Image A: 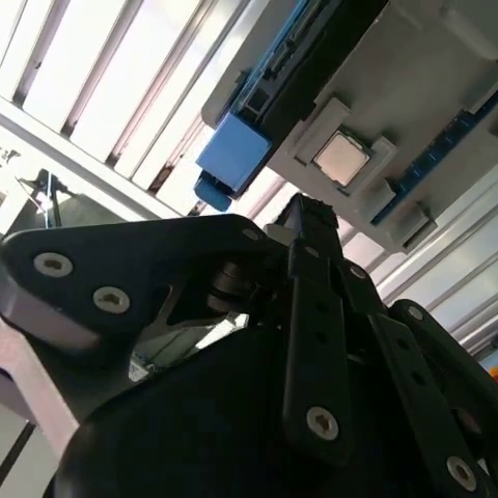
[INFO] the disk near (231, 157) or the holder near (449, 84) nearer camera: the disk
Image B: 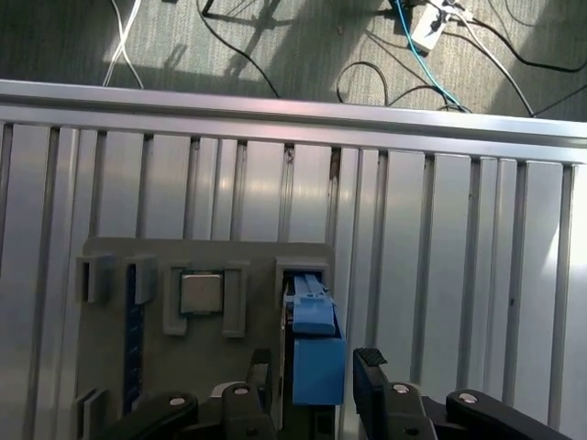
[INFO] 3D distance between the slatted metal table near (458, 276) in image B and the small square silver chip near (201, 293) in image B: 214 mm
